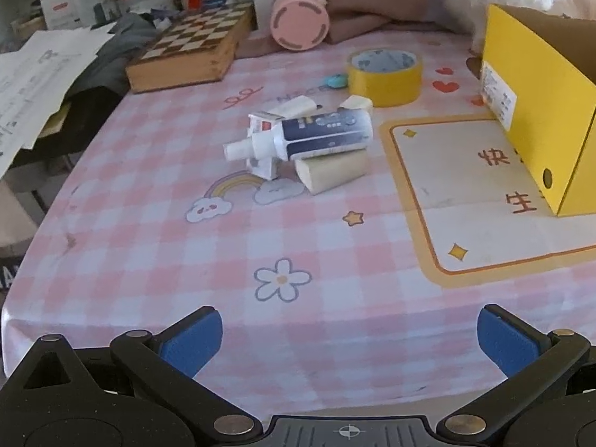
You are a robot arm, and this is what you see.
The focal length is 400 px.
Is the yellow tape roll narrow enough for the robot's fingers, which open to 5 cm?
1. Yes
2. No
2.
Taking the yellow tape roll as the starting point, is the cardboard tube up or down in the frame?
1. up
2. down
2.
